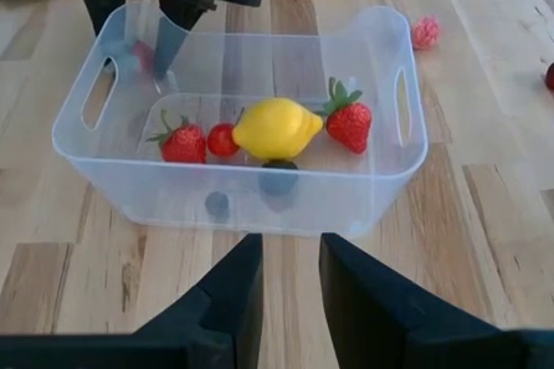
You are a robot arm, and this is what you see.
> How wide is the lemon at pixel x=277, y=128, for grasping purposes? I need it in m. No need to be exact.
0.05 m.
> distance the lemon at pixel x=277, y=128 and the small dark berry at pixel x=277, y=182
I need it in m. No need to be exact.
0.07 m.
> Who's farther from the camera here, the lemon at pixel x=277, y=128 or the small dark berry at pixel x=277, y=182?
The lemon.
